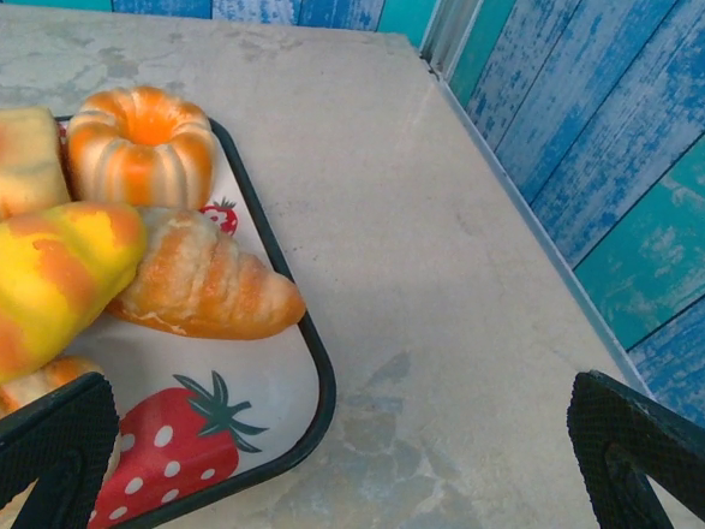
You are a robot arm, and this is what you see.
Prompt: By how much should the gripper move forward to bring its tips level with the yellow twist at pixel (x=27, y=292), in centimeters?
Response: around 6.8 centimeters

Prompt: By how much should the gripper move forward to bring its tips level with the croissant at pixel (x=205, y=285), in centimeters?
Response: around 11.7 centimeters

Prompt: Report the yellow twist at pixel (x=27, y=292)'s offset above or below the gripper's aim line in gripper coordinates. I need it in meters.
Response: 0.022 meters down

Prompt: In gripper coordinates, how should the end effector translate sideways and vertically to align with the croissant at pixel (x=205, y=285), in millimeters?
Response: 65 millimeters to the left and 51 millimeters down

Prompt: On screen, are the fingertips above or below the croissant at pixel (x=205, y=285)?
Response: below

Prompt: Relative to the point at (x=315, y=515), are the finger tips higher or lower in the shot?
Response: higher

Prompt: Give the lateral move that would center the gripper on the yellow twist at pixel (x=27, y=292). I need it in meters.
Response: 0.114 meters to the left

